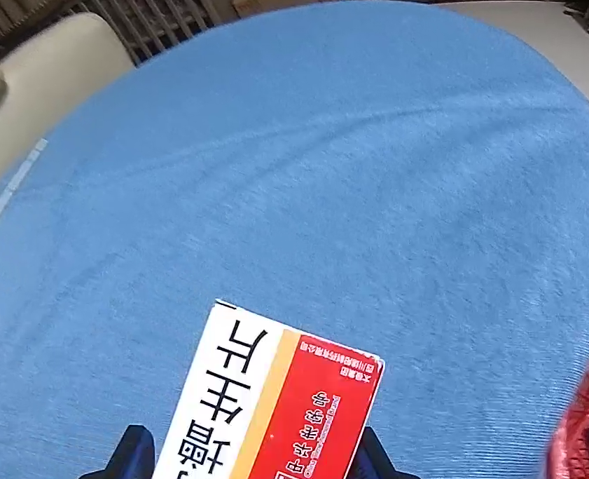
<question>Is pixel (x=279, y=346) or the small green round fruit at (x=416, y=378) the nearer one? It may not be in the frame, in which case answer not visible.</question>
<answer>not visible</answer>
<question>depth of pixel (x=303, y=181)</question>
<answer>The camera is 31.2 cm from pixel (x=303, y=181).</answer>
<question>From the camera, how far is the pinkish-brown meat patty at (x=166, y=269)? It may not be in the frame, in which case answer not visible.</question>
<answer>not visible</answer>
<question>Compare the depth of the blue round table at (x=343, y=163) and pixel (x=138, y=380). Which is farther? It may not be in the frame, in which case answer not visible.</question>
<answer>the blue round table at (x=343, y=163)</answer>
